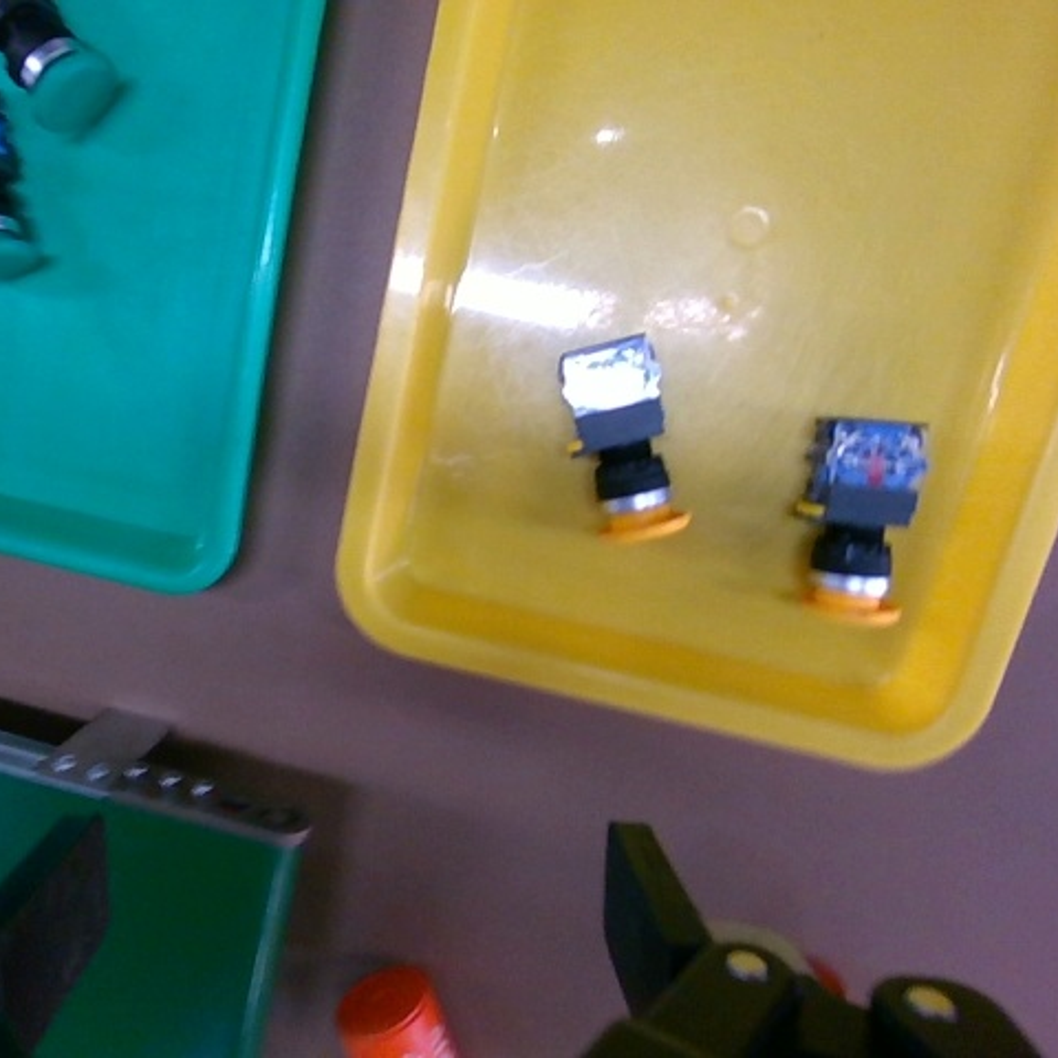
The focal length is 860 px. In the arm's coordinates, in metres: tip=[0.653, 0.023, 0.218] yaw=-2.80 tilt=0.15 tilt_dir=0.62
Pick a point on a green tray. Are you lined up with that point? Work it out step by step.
Green tray: pixel (58, 417)
Where the gripper would land: (459, 591)
Error right in the picture ~ -0.184 m
Error up in the picture ~ 0.078 m
Picture right, in the arm's axes = (cos(yaw), sin(yaw)) = (cos(-2.80), sin(-2.80)) = (-0.942, -0.335)
Picture up, in the arm's axes = (-sin(yaw), cos(yaw)) = (0.335, -0.942)
Move = error right * picture right + error up * picture up = -0.184 * (-0.942, -0.335) + 0.078 * (0.335, -0.942) = (0.199, -0.012) m
New position = tip + move = (0.653, 0.023) + (0.199, -0.012) = (0.852, 0.011) m
Length of the move = sqrt(0.199**2 + (-0.012)**2) = 0.199 m
Lined up (within 0.02 m)? 0.199 >= 0.02, so no
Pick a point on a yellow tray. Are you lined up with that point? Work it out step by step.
Yellow tray: pixel (847, 203)
Where the gripper would land: (459, 591)
Error right in the picture ~ 0.152 m
Error up in the picture ~ 0.156 m
Picture right, in the arm's axes = (cos(yaw), sin(yaw)) = (cos(-2.80), sin(-2.80)) = (-0.942, -0.335)
Picture up, in the arm's axes = (-sin(yaw), cos(yaw)) = (0.335, -0.942)
Move = error right * picture right + error up * picture up = 0.152 * (-0.942, -0.335) + 0.156 * (0.335, -0.942) = (-0.091, -0.198) m
New position = tip + move = (0.653, 0.023) + (-0.091, -0.198) = (0.562, -0.175) m
Length of the move = sqrt((-0.091)**2 + (-0.198)**2) = 0.218 m
Lined up (within 0.02 m)? 0.218 >= 0.02, so no
